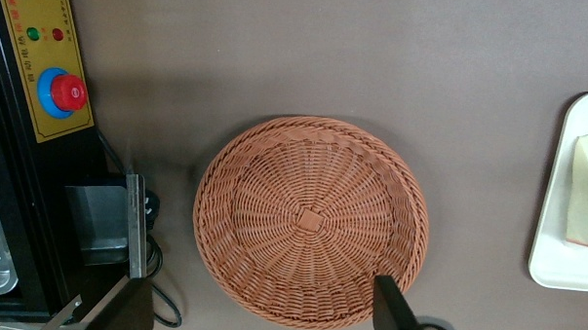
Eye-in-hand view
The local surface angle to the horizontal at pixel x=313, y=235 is 1 deg.
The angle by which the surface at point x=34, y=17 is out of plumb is 3 deg.
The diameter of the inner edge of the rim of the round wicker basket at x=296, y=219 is 274 millimetres.
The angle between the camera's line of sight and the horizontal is 70 deg.
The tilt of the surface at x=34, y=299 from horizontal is 6 deg.
